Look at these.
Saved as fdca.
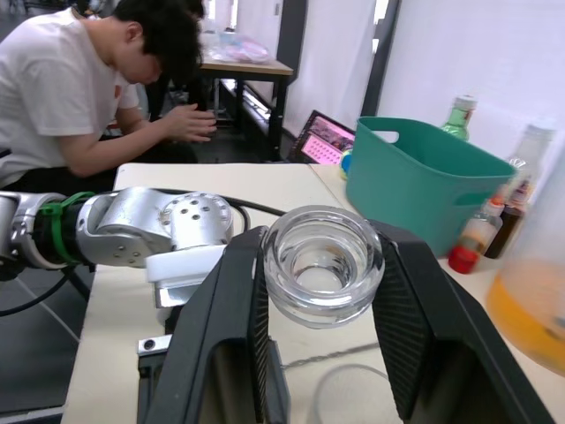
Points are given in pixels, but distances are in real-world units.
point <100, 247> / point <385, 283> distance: 26 centimeters
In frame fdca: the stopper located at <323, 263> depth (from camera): 9 centimeters
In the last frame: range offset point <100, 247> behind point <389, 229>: 19 centimeters
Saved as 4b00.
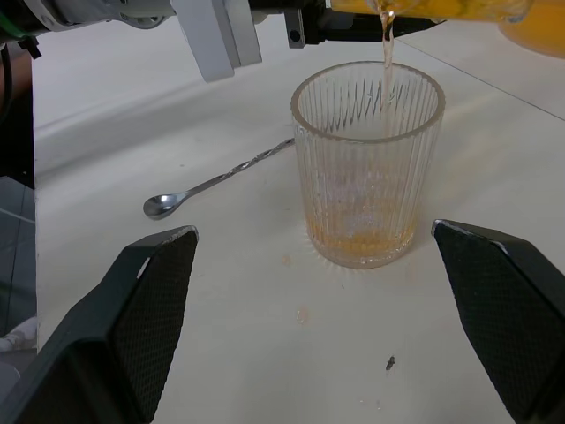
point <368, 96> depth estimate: 19 centimeters
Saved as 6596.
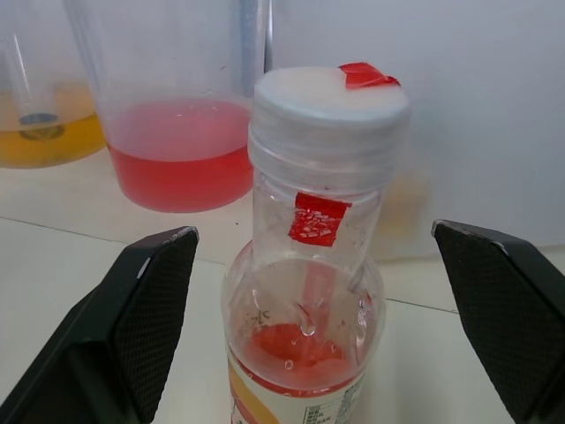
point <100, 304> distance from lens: 6 centimeters
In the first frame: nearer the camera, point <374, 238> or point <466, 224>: point <374, 238>
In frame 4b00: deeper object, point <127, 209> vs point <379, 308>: point <127, 209>
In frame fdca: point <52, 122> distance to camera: 82 centimeters
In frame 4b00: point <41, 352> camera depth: 6 centimeters
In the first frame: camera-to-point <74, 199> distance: 29 centimeters
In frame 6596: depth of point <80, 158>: 44 centimeters
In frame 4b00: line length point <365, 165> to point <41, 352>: 13 centimeters
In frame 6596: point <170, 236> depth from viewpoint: 8 centimeters
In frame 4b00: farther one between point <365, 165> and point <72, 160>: point <72, 160>
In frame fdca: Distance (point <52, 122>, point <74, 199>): 68 centimeters
